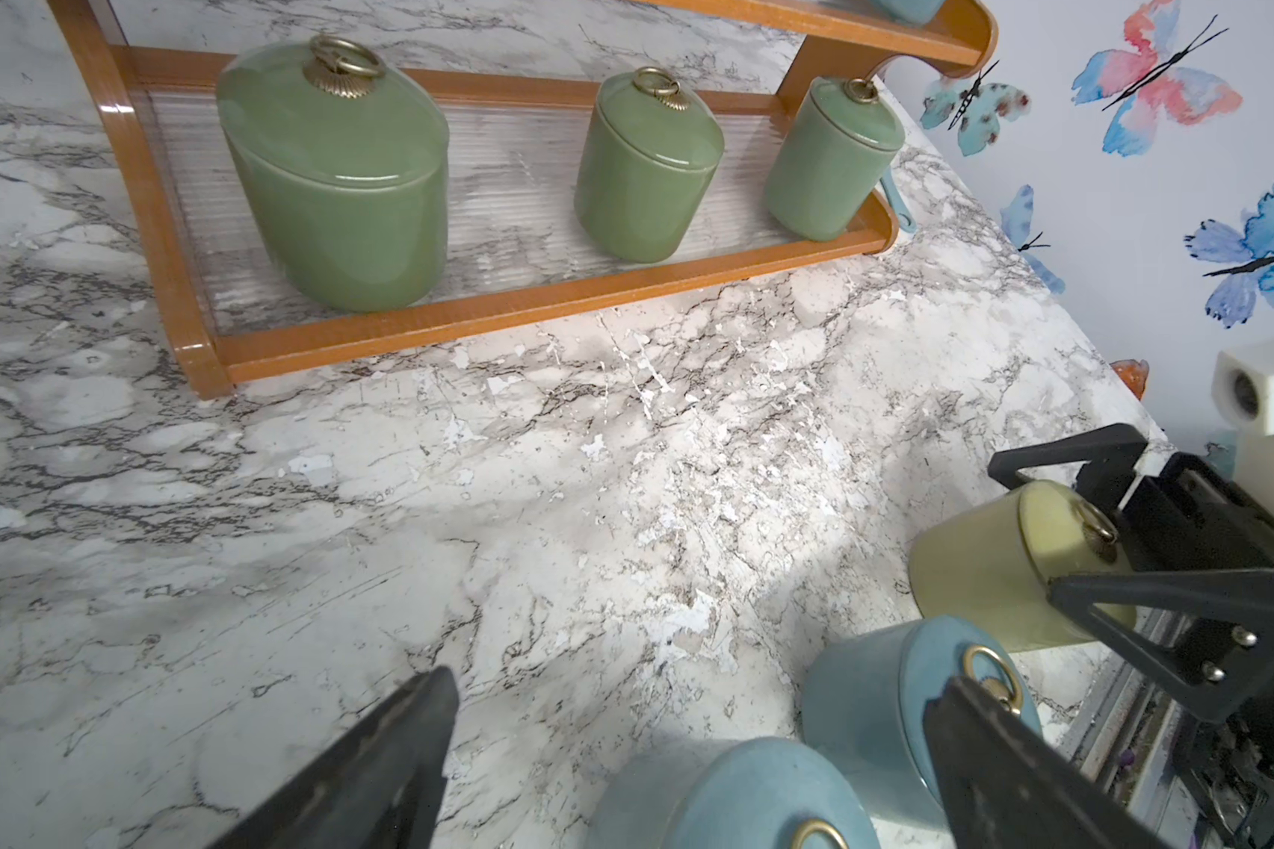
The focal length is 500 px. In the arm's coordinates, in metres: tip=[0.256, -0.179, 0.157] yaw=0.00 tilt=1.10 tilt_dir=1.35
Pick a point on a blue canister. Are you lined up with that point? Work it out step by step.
Blue canister: at (871, 682)
Going straight down, the gripper lands at: (549, 733)
Error right in the image ≈ 0.122 m
Error up in the image ≈ 0.016 m
Image right, in the arm's axes = (cos(yaw), sin(yaw)) = (cos(0.00), sin(0.00)) = (1.000, 0.000)
Image up, in the arm's axes = (-sin(yaw), cos(yaw)) = (0.000, 1.000)
Move = error right × image right + error up × image up = 0.122 × (1.000, 0.000) + 0.016 × (0.000, 1.000) = (0.122, 0.016) m
New position = tip + move = (0.256, -0.179) + (0.122, 0.016) = (0.378, -0.163) m
Distance to move = √(0.122² + 0.016²) = 0.123 m
Lined up (within 0.02 m)? 0.123 ≥ 0.02, so no
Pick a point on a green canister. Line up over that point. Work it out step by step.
Green canister: at (338, 134)
Going straight down, the gripper lands at: (549, 733)
Error right in the image ≈ -0.117 m
Error up in the image ≈ 0.164 m
Image right, in the arm's axes = (cos(yaw), sin(yaw)) = (cos(0.00), sin(0.00)) = (1.000, 0.000)
Image up, in the arm's axes = (-sin(yaw), cos(yaw)) = (0.000, 1.000)
Move = error right × image right + error up × image up = -0.117 × (1.000, 0.000) + 0.164 × (0.000, 1.000) = (-0.117, 0.164) m
New position = tip + move = (0.256, -0.179) + (-0.117, 0.164) = (0.139, -0.015) m
Distance to move = √((-0.117)² + 0.164²) = 0.201 m
Lined up already (within 0.02 m)? 0.201 ≥ 0.02, so no
